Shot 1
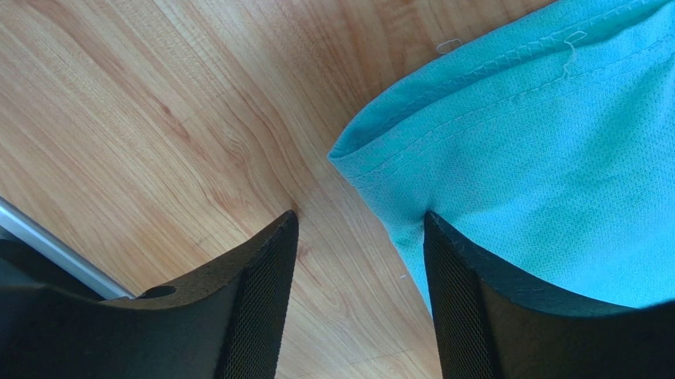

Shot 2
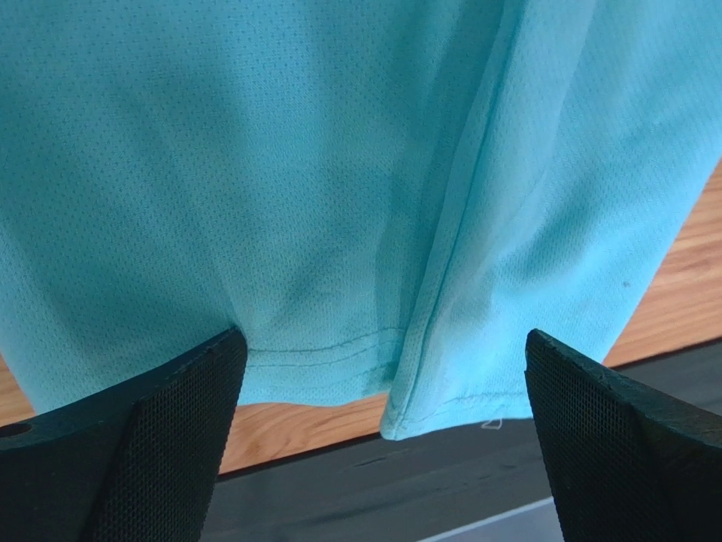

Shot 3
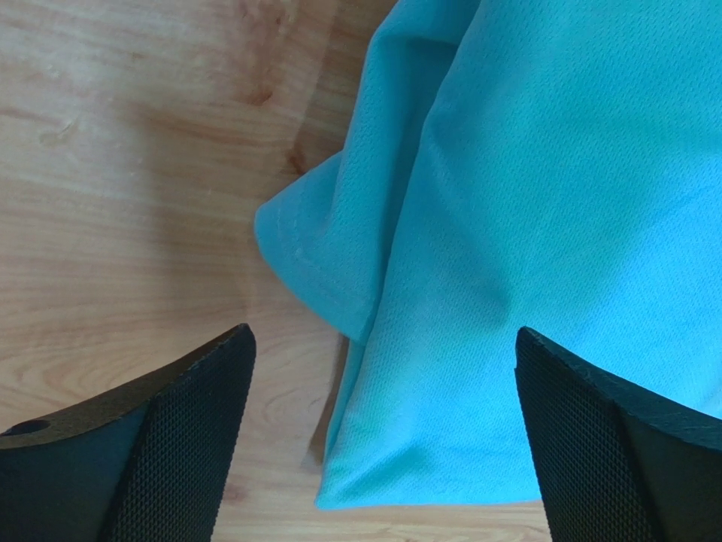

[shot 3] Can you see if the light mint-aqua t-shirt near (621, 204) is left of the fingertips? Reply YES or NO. NO
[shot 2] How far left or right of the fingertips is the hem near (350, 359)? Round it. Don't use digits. left: one centimetre
